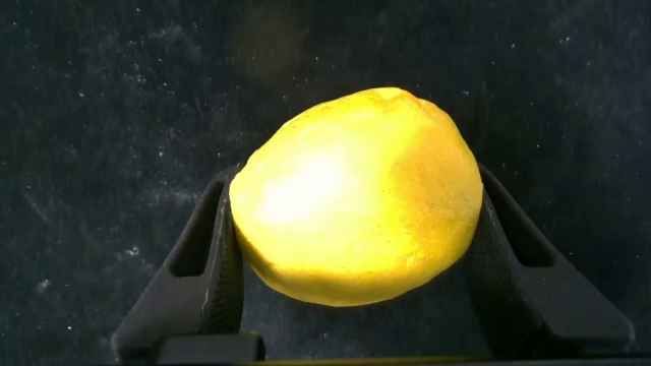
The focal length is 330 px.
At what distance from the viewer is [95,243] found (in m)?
0.13

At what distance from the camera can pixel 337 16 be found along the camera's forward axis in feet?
0.44

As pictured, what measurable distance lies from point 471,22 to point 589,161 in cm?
8.5

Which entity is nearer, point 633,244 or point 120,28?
point 120,28

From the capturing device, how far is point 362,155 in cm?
8.0

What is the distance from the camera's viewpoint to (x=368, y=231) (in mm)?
79

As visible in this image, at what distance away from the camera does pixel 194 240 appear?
87 mm

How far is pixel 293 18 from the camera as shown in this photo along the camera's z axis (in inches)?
5.18

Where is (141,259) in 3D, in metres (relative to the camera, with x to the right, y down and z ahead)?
(-0.072, 0.032, 0.133)

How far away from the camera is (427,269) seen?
0.282 feet

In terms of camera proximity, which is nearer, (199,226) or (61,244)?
(199,226)

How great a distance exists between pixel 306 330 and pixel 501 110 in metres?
0.13

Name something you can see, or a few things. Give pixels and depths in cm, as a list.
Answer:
- yellow lemon [355, 198]: 7.8 cm

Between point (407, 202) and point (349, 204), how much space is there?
0.01 metres

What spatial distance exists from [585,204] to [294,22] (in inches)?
6.14

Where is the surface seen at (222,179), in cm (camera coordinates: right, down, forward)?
(-3.1, -0.1, 10.5)

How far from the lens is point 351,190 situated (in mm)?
78

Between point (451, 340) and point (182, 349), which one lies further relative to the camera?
point (451, 340)
